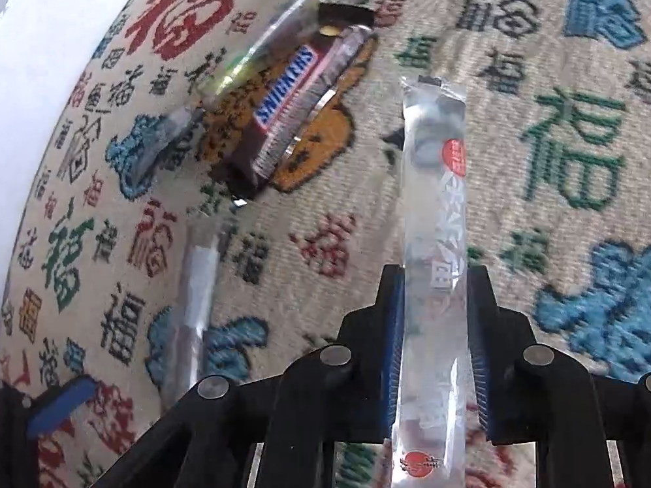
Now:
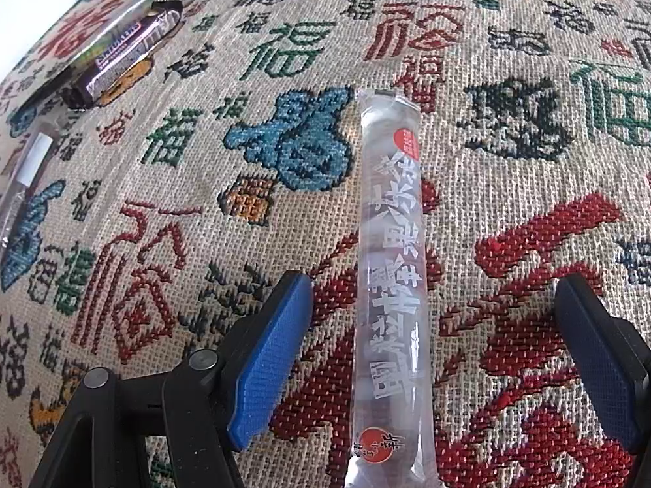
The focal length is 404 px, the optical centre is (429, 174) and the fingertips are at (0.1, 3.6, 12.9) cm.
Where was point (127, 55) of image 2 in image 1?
[303, 103]
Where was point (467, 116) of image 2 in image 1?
out of view
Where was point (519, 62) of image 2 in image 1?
out of view
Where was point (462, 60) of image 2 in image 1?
out of view
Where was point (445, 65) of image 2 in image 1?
out of view
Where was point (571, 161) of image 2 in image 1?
out of view
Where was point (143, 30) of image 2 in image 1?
[321, 60]
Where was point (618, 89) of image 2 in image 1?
out of view
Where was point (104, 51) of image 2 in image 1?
[263, 97]
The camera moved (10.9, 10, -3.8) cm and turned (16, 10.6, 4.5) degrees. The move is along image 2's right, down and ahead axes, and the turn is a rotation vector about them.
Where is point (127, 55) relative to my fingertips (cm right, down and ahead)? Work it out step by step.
In image 1: (303, 103)
Lens distortion: too large to triangulate
Estimated depth: about 20.1 cm
Right of the camera: about -19.8 cm
Down from the camera: about -7.8 cm
Offset = (right, down, depth) - fingertips = (-19.8, -7.8, 20.1) - (0.1, 3.6, 12.9) = (-19.9, -11.4, 7.2) cm
Would closing now pinch that exact spot? no
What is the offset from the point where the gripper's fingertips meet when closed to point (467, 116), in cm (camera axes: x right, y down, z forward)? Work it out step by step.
In image 1: out of view, so can't triangulate
Estimated depth: about 16.7 cm
Right of the camera = (x - centre x) * depth / focal length = (467 - 429) * 16.7 / 404 = 1.6 cm
Down from the camera = (y - centre y) * depth / focal length = (116 - 174) * 16.7 / 404 = -2.4 cm
Offset = (right, down, depth) - fingertips = (1.6, -2.4, 16.7) - (0.1, 3.6, 12.9) = (1.5, -6.0, 3.8) cm
Would closing now pinch that exact spot? no
